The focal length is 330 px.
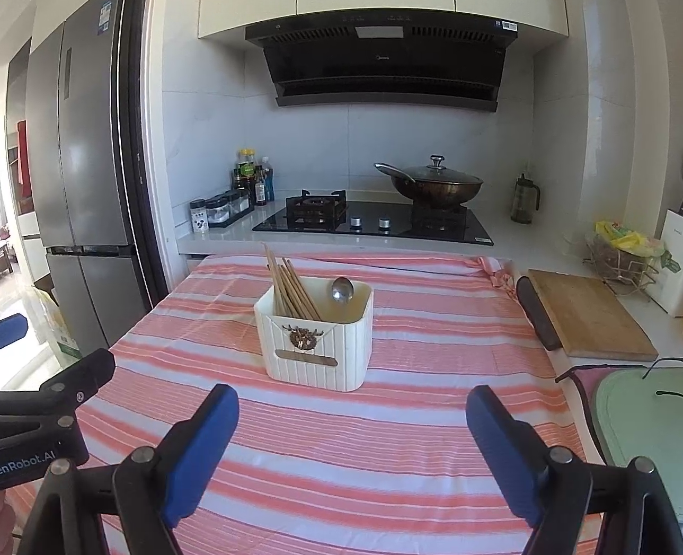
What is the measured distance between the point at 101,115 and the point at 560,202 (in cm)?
155.3

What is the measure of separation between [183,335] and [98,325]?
105.6 cm

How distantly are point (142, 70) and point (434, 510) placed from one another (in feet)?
3.872

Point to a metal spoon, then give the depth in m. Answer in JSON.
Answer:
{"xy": [342, 291], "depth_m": 0.522}

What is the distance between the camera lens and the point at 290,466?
1.133 feet

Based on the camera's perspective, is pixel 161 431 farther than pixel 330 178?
No

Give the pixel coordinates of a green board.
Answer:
[675,428]

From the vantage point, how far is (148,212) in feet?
2.867

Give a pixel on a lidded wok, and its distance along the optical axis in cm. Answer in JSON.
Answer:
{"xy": [431, 186], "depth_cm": 92.0}

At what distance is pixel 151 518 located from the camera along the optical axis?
0.051m

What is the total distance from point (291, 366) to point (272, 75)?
1125 mm

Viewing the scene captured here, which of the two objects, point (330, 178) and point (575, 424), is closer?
point (575, 424)

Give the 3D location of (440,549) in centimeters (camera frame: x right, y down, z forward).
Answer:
(10.0, 27.8, 23.5)

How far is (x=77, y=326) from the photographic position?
1.303m

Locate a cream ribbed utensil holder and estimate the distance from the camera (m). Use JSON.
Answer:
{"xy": [316, 337], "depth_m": 0.429}

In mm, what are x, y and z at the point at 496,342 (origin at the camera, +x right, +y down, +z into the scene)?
(285, 118, 545)

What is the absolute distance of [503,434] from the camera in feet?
0.281

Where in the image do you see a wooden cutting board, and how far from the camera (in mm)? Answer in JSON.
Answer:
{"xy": [587, 314], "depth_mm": 488}

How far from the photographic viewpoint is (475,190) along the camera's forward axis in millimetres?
952

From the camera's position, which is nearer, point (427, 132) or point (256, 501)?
point (256, 501)

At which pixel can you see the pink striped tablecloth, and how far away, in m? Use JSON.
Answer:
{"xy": [357, 459], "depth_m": 0.355}

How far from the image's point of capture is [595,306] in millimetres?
508

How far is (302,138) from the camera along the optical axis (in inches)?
51.79
